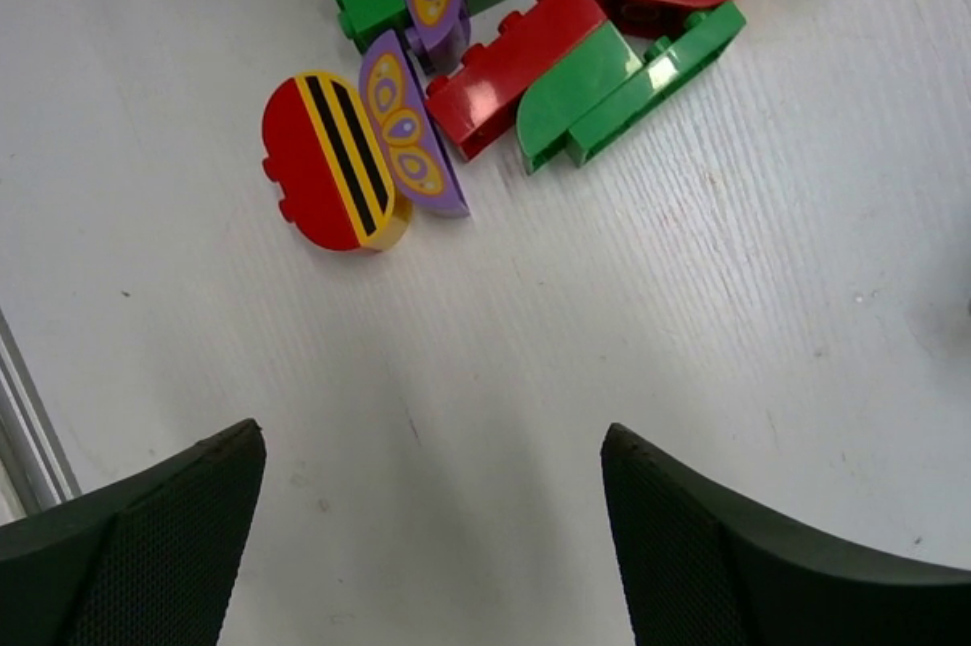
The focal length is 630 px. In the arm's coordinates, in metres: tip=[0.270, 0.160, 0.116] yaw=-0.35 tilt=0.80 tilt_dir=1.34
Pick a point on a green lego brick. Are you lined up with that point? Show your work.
Green lego brick: at (602, 65)
Going straight down, the gripper lands at: (473, 384)
Offset right in the picture ~ 0.044 m
Offset up in the picture ~ 0.110 m
Picture right, in the arm's axes = (cos(yaw), sin(yaw)) = (cos(-0.35), sin(-0.35)) = (0.939, -0.343)
Picture up, in the arm's axes = (-sin(yaw), cos(yaw)) = (0.343, 0.939)
Move = offset right * picture right + offset up * picture up = 0.044 * (0.939, -0.343) + 0.110 * (0.343, 0.939) = (0.079, 0.088) m
New position = tip + move = (0.270, 0.160) + (0.079, 0.088) = (0.349, 0.248) m
Length of the move = sqrt(0.079**2 + 0.088**2) = 0.118 m
Lined up (within 0.02 m)? 0.118 >= 0.02, so no
